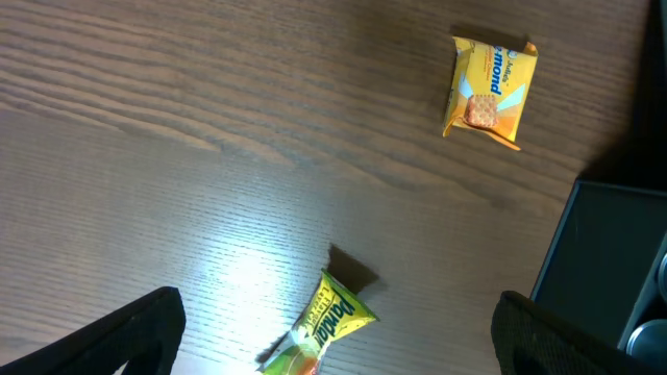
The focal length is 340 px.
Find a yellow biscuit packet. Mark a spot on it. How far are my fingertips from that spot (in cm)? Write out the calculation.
Where the fingertips would meet: pixel (332, 308), depth: about 9.5 cm
Yellow biscuit packet: pixel (494, 69), depth: about 23.1 cm
Forward = object depth - fingertip depth = 23.1 - 9.5 = 13.6 cm
Right of the fingertips: about 11.0 cm
Down from the fingertips: about -11.6 cm
Total distance = sqrt(forward^2 + right^2 + down^2) = sqrt(13.6^2 + 11.0^2 + (-11.6)^2) = 21.0 cm
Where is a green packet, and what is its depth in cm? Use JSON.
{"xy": [337, 314], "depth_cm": 24.7}
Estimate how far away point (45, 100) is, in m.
0.255
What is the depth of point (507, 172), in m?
0.270
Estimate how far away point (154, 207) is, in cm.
26.8
